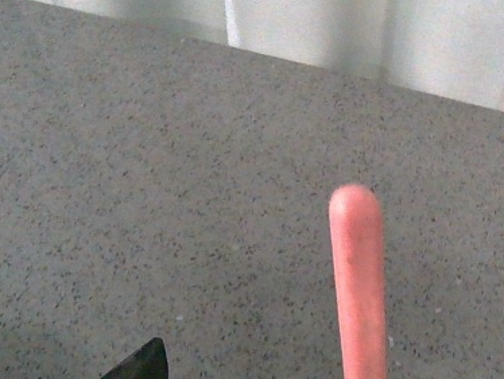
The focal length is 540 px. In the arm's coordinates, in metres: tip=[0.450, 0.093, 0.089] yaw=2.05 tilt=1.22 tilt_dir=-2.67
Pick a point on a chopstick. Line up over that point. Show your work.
Chopstick: at (357, 348)
Spot straight below the gripper: (375, 353)
Gap right in the picture ≈ -0.003 m
Gap up in the picture ≈ -0.004 m
Picture right, in the arm's axes = (cos(yaw), sin(yaw)) = (cos(2.05), sin(2.05)) = (-0.461, 0.887)
Picture up, in the arm's axes = (-sin(yaw), cos(yaw)) = (-0.887, -0.461)
Move = gap right × picture right + gap up × picture up = -0.003 × (-0.461, 0.887) + (-0.004) × (-0.887, -0.461) = (0.005, -0.001) m
Goal = tip + move = (0.450, 0.093) + (0.005, -0.001) = (0.455, 0.092) m
Distance to move = √(0.005² + (-0.001)²) = 0.005 m
Lined up already (within 0.02 m)? 0.005 < 0.02, so yes
